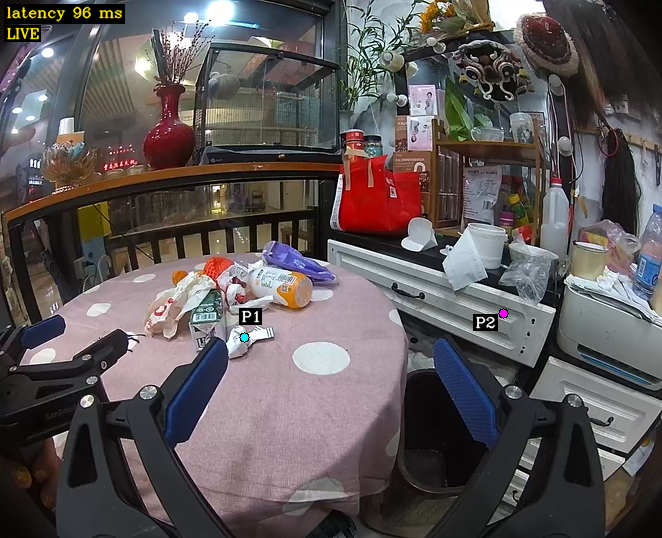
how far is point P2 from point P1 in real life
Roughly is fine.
516 millimeters
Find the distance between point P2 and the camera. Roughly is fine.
465 millimeters
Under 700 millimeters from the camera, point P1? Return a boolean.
true
